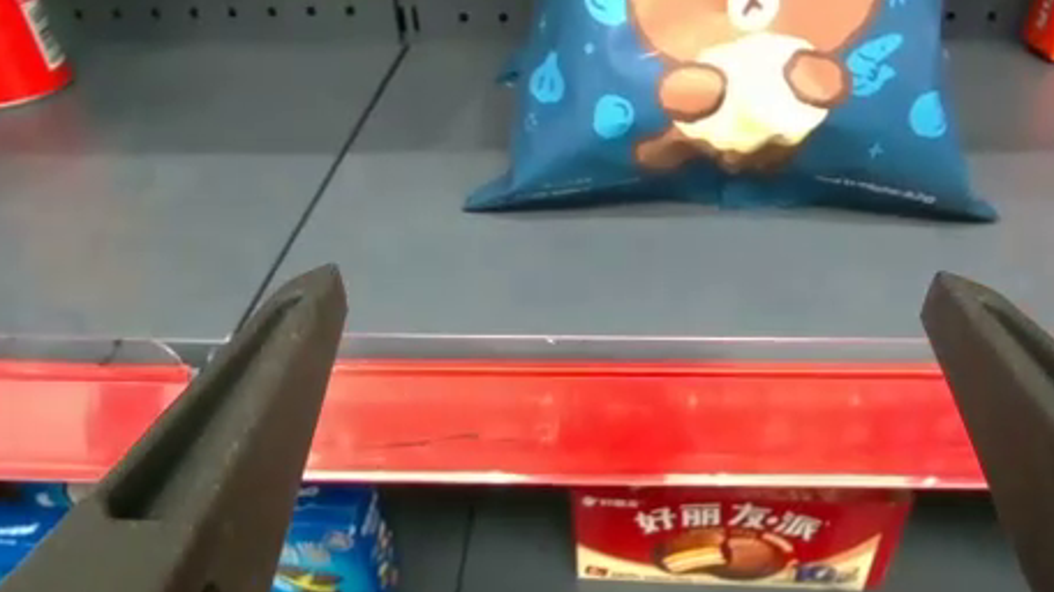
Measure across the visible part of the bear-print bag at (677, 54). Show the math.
Physical size ≈ 16.1 cm
Edges: (519, 51), (942, 60)
Apparent size = √((942 − 519)² + (60 − 51)²) = 423 px
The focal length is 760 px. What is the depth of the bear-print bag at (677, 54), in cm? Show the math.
Depth = focal length × physical size / apparent size = 760 × 16.1 / 423 = 28.9 cm
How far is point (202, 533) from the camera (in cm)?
7.6
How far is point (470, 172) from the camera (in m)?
0.34
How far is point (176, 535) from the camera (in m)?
0.07
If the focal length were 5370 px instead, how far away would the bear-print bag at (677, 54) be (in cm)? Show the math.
Depth = focal length × physical size / apparent size = 5370 × 16.1 / 423 = 204.4 cm
